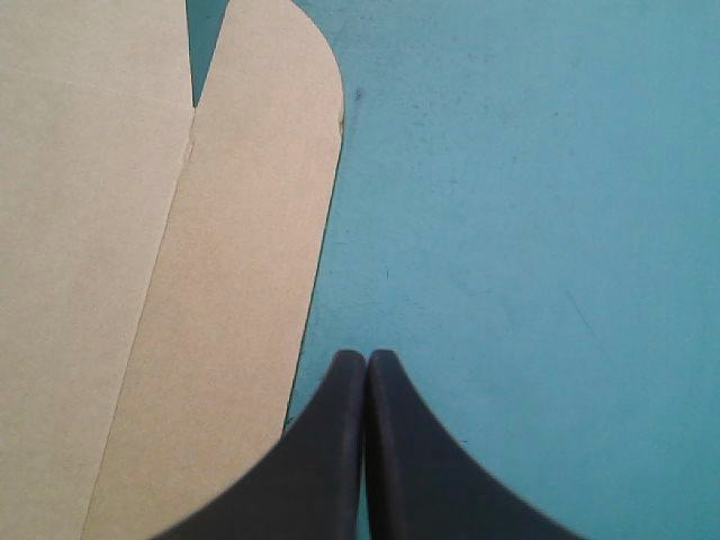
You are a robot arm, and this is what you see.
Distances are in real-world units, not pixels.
distance the spot at (240, 415) to the spot at (171, 345) ... 6 centimeters
depth reading for the spot at (171, 345) ... 33 centimeters
the spot at (285, 290) depth ... 34 centimeters
range delta the spot at (108, 507) minus the spot at (423, 516) ... 25 centimeters
